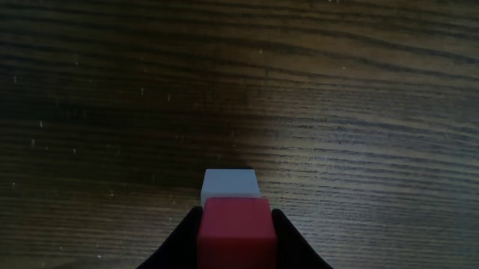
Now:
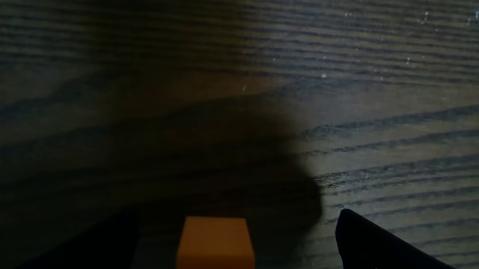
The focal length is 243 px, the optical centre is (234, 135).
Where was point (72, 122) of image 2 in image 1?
out of view
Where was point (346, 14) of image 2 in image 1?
[110, 218]
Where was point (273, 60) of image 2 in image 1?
[61, 247]
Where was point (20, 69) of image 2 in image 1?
out of view
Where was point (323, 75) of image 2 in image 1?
[100, 255]
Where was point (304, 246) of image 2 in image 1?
out of view
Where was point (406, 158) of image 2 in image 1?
out of view
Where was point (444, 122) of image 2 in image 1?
out of view
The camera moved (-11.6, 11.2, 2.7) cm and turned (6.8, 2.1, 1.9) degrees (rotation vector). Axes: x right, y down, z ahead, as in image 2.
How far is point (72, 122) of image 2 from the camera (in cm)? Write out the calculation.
Match in image 1: out of view, so can't triangulate
Depth ~ 9.4 cm
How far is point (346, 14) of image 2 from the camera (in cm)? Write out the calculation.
Match in image 1: (110, 218)
Lens distortion: small
Without the rotation = (110, 218) rotated by (-6.8, -2.1, -1.9) degrees = (95, 258)
Shift in x = 95 - 346 = -251 px
Pixels from centre = 95 - 234 = -139 px
Depth = (focal length * move right - pixels from centre * move ahead) / shift = (243 * (-11.6) - (-139) * 2.7) / (-251) = (-2818.8 - (-375.3)) / (-251) = -2443.5 / (-251) = 9.7 cm
